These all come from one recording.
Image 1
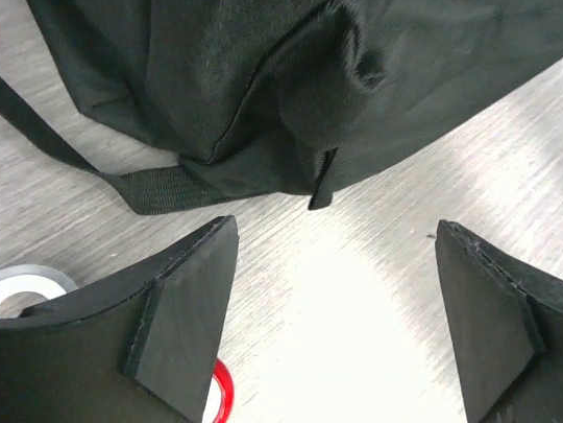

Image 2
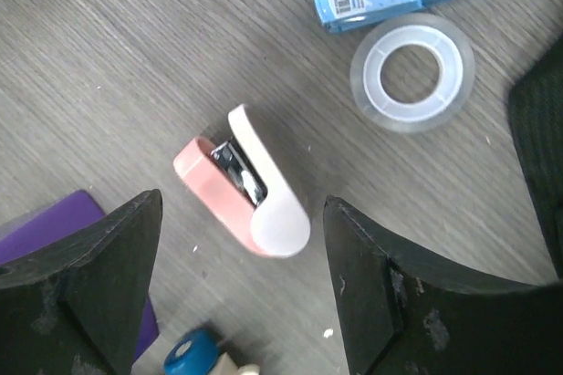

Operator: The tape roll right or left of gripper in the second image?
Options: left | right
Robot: right
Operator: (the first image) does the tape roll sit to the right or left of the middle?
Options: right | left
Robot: left
